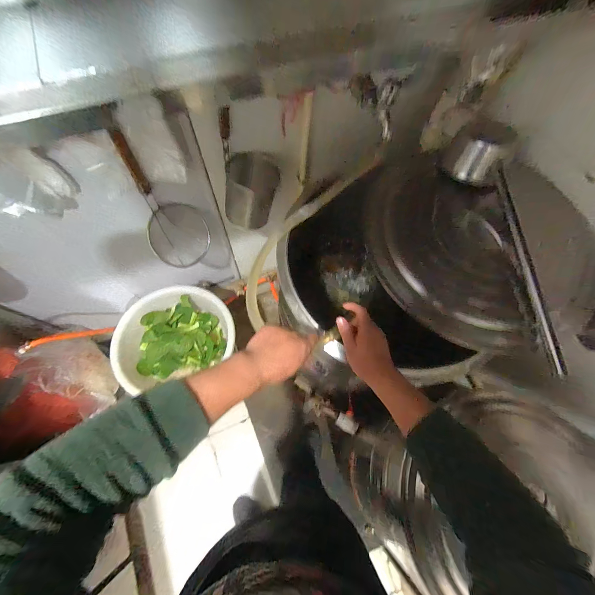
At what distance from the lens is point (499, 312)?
575 mm

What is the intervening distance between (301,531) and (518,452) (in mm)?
903

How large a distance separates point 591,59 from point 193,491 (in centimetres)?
181.7

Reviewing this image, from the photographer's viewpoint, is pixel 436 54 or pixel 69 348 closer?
pixel 436 54

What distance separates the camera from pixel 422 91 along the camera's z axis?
661 mm

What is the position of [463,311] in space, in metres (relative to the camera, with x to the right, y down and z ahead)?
(0.379, 0.033, 0.620)

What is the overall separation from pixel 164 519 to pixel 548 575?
1.353 meters

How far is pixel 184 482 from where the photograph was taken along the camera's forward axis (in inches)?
46.59

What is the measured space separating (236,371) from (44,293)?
2.859 feet

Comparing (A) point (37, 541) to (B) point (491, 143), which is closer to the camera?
(A) point (37, 541)

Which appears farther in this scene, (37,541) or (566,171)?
(566,171)

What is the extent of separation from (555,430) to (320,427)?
2.761 feet

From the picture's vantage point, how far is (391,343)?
0.868m

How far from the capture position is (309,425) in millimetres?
1263

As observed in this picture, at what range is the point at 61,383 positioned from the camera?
0.911 metres

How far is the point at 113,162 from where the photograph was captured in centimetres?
57.2

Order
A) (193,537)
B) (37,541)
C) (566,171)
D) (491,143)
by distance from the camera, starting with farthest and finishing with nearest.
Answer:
(193,537), (566,171), (491,143), (37,541)

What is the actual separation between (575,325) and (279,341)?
612 millimetres

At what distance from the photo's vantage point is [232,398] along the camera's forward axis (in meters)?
0.334

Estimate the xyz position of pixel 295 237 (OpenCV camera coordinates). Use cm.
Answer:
(-0.8, -21.0, 95.0)

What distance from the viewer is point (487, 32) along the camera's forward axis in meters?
0.556

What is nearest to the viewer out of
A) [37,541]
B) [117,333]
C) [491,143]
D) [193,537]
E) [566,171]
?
[37,541]

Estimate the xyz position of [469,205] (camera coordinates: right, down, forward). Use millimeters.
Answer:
(404, -217, 638)
